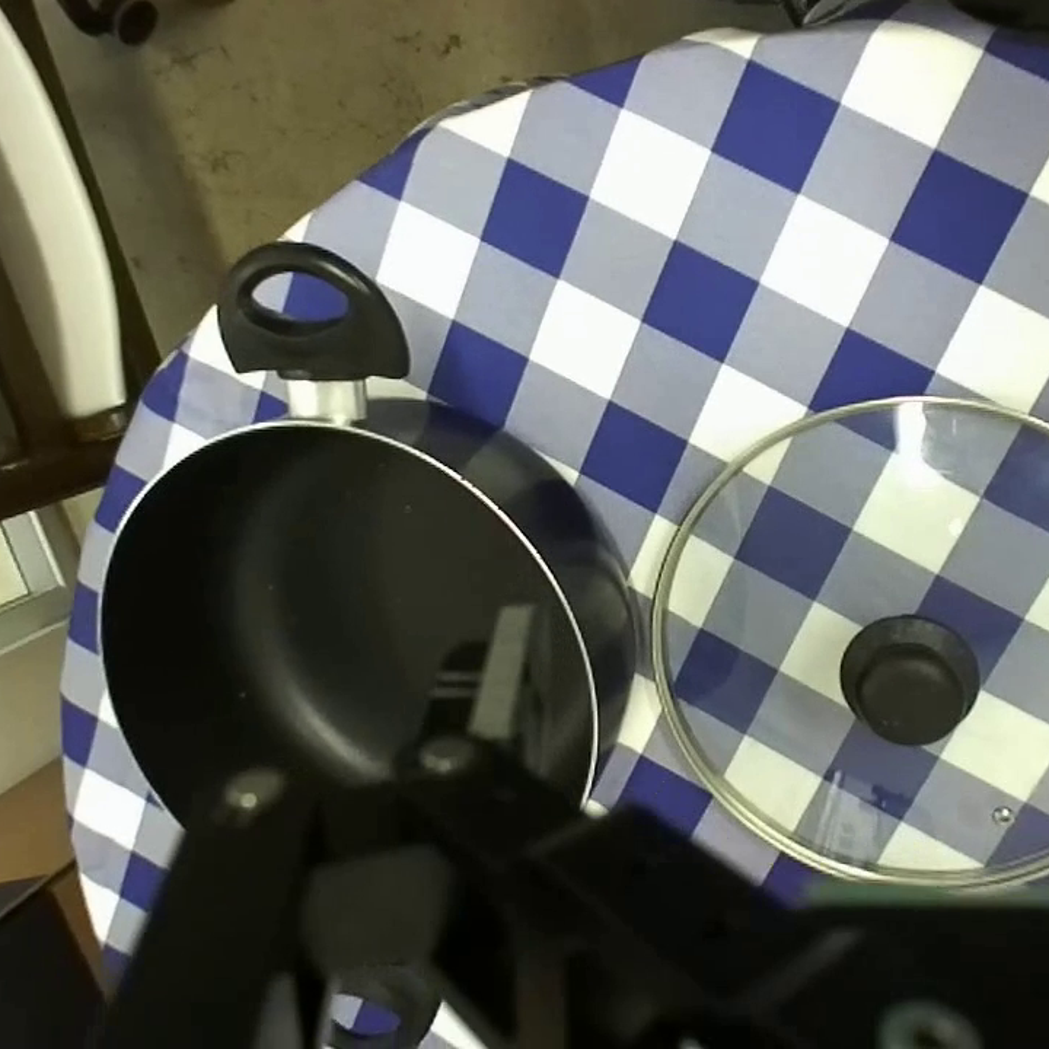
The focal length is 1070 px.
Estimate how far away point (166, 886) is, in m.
0.09
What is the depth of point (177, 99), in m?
1.30
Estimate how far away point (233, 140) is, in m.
1.29
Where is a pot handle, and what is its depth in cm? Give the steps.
Pixel: (346, 347)
Edge pixels: (217, 311), (394, 311)
Size in the image = 394 - 217 = 177 px
True size ≈ 7.6 cm
Depth = focal length · true size / size in the image = 1070 · 7.6 / 177 = 45.9 cm
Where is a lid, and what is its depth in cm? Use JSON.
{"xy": [921, 566], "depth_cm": 49.6}
